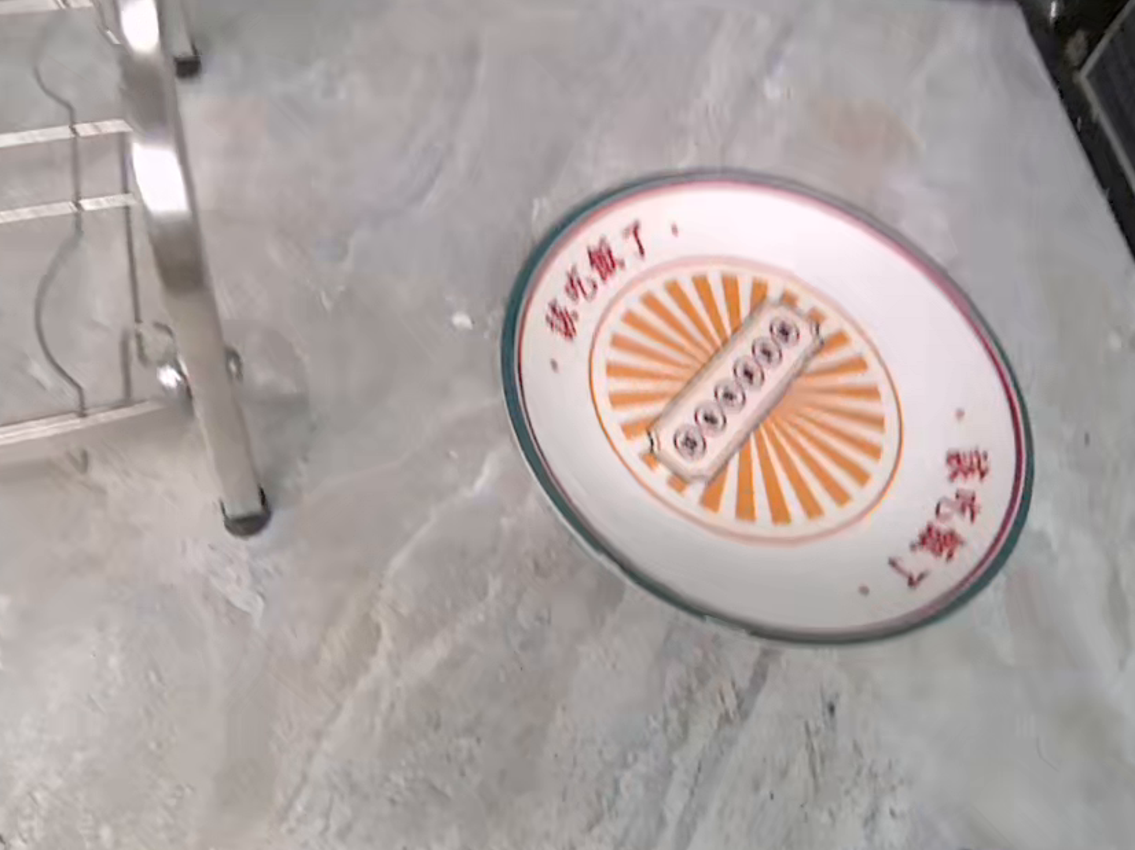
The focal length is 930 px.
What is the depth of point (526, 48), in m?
0.477
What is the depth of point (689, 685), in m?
0.308
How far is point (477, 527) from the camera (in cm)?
33.1
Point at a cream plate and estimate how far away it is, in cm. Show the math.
Pixel: (841, 495)
Opposite edges: (515, 291), (1018, 524)
Span in the image = √((1018 − 515)² + (524 − 291)²) = 554 px
Physical span ≈ 19.6 cm
Depth = focal length × physical span / span in the image = 930 × 19.6 / 554 = 32.9 cm
